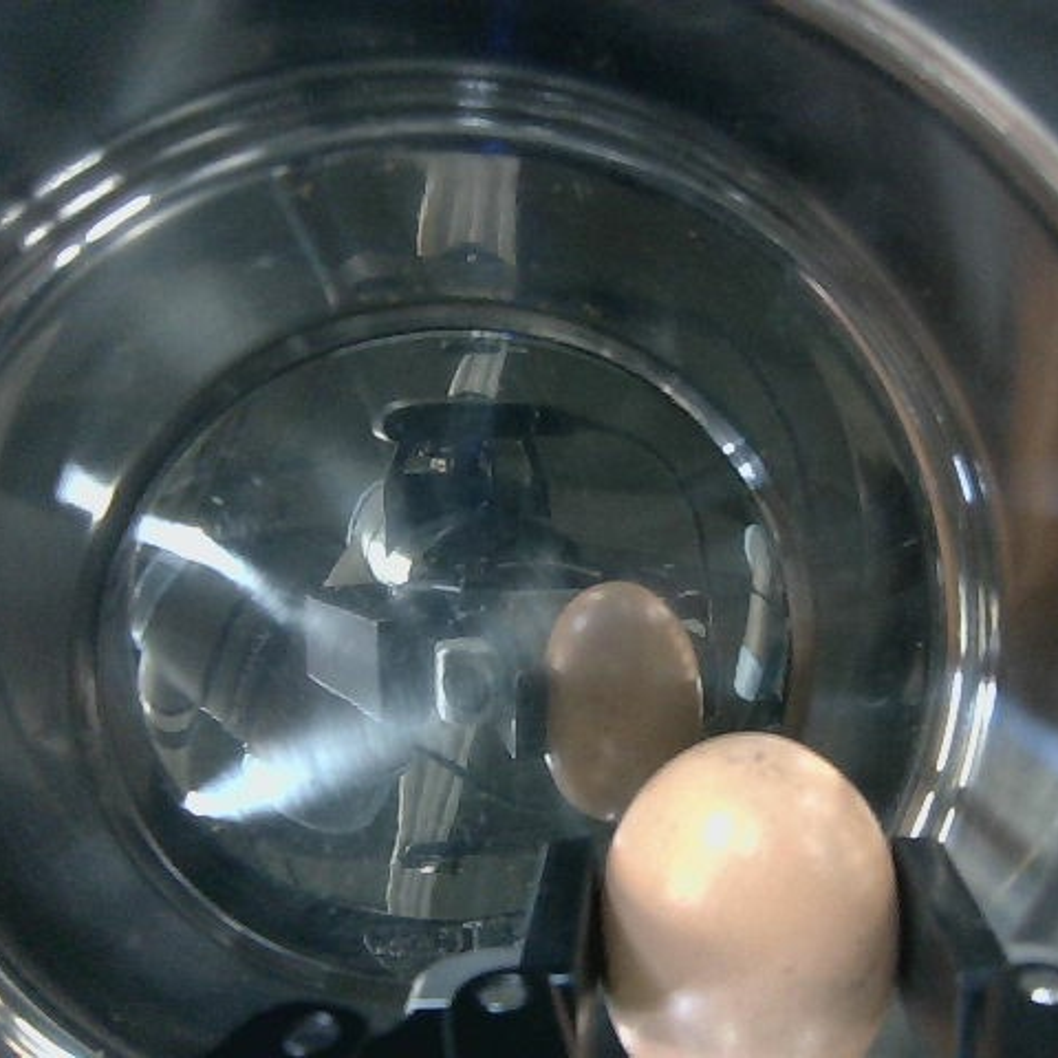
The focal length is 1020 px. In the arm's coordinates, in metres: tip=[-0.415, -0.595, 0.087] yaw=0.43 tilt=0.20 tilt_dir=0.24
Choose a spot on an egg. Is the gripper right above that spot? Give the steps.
Egg: pixel (750, 882)
Where the gripper would land: (741, 898)
Gap right in the image ≈ -0.005 m
Gap up in the image ≈ 0.017 m
Image right, in the arm's axes = (cos(yaw), sin(yaw)) = (cos(0.43), sin(0.43)) = (0.909, 0.417)
Image up, in the arm's axes = (-sin(yaw), cos(yaw)) = (-0.417, 0.909)
Move = gap right × image right + gap up × image up = -0.005 × (0.909, 0.417) + 0.017 × (-0.417, 0.909) = (-0.012, 0.013) m
Target = tip + move = (-0.415, -0.595) + (-0.012, 0.013) = (-0.427, -0.582) m
Distance to move = √((-0.012)² + 0.013²) = 0.018 m
Lined up (within 0.02 m)? 0.018 < 0.02, so yes
